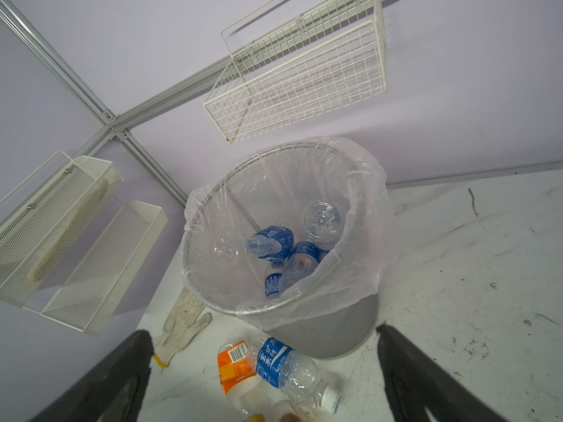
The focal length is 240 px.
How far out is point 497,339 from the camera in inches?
14.81

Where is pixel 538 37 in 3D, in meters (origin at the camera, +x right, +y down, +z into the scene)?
(0.377, -0.240, 0.379)

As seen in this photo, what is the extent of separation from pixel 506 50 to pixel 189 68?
573 mm

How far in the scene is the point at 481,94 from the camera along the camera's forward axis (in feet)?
1.48

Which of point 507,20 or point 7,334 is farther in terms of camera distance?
point 7,334

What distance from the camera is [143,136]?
713 millimetres

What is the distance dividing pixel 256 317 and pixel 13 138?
704 millimetres

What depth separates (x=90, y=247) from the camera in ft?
1.98

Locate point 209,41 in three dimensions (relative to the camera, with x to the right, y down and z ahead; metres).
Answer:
(-0.146, -0.321, 0.459)

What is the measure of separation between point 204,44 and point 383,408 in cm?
67.7

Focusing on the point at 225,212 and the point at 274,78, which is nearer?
the point at 225,212

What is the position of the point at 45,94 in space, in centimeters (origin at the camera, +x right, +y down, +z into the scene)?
(-61.0, -28.2, 55.2)

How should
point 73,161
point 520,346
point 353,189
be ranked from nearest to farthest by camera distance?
point 353,189, point 520,346, point 73,161

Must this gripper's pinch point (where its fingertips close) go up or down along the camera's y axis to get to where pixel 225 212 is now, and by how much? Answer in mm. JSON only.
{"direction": "up", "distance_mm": 46}

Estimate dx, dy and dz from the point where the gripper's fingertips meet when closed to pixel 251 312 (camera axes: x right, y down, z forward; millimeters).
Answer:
(-21, 46, 140)

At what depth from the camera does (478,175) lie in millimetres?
545

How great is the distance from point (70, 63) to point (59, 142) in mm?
199

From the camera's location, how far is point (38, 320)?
51.5 centimetres

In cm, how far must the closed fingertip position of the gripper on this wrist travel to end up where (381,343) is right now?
4.8

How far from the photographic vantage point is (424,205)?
54.8 centimetres

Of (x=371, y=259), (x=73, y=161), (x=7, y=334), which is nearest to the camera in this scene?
(x=371, y=259)

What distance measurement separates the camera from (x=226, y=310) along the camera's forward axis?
0.25m

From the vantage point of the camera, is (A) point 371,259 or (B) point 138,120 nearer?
(A) point 371,259

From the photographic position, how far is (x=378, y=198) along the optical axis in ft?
0.84

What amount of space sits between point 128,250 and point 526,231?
2.993 feet

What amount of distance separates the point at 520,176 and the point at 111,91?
0.97 metres

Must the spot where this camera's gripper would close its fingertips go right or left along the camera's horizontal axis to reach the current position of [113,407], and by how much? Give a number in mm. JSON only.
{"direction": "left", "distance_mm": 45}
